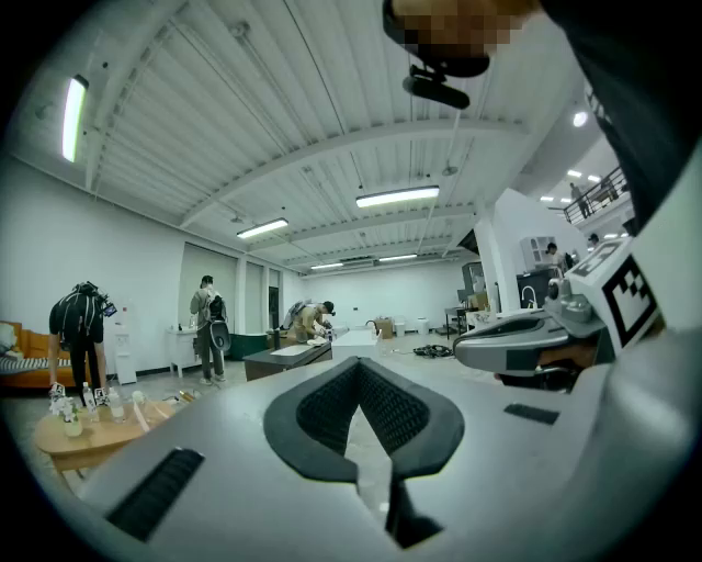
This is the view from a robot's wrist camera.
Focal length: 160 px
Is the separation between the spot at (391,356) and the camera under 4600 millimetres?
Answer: Yes
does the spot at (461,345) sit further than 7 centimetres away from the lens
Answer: Yes
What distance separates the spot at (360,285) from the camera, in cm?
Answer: 519.5
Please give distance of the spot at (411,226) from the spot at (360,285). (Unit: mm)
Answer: 2401
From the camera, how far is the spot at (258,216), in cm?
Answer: 275.6
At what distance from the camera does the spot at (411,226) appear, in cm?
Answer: 365.7
